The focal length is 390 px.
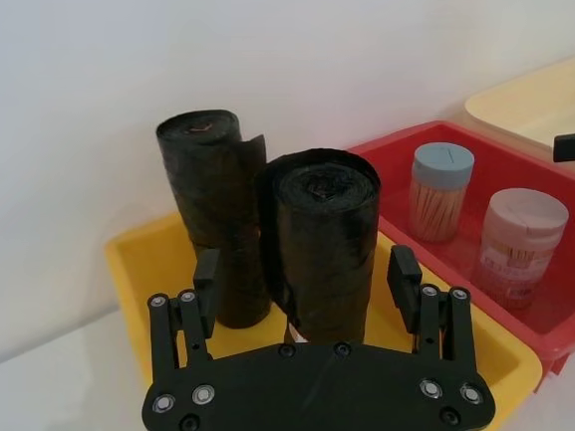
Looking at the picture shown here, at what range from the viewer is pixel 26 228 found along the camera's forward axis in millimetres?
279

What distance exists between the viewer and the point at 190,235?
9.90 inches

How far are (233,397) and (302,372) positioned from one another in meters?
0.020

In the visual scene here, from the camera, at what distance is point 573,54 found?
20.95 inches

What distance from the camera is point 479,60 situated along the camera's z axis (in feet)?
1.448

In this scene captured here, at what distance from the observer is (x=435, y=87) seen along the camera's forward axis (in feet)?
1.405

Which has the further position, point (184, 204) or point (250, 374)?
point (184, 204)

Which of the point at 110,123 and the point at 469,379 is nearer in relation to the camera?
the point at 469,379

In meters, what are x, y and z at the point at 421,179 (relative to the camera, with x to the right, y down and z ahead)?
(0.114, -0.031, 0.332)

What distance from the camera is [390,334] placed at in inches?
11.26

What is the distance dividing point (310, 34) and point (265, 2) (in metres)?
0.051

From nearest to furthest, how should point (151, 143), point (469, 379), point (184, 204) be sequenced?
point (469, 379) < point (184, 204) < point (151, 143)

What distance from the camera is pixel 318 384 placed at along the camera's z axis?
106mm

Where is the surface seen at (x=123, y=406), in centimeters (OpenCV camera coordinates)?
(-11.1, 12.9, 26.7)

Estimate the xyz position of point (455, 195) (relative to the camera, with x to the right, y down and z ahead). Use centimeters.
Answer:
(14.3, -1.7, 32.8)

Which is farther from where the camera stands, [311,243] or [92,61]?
[92,61]

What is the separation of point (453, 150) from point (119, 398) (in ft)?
1.064

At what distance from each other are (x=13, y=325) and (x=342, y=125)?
0.334 metres

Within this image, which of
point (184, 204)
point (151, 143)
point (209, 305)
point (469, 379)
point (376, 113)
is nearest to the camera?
point (469, 379)

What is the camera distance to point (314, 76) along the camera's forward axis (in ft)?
1.159

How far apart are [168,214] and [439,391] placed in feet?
0.854

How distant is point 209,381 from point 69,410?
21.8cm

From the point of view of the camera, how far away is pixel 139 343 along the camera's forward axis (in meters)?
0.218
